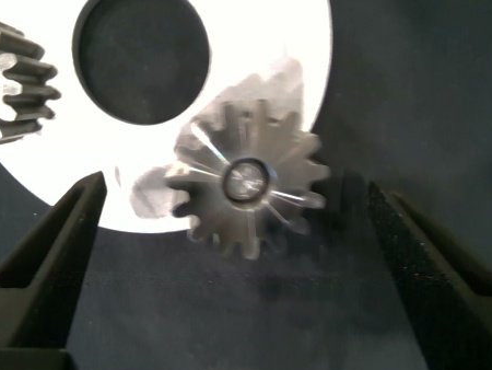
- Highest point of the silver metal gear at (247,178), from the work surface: 45 mm
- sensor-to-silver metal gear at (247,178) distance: 109 mm
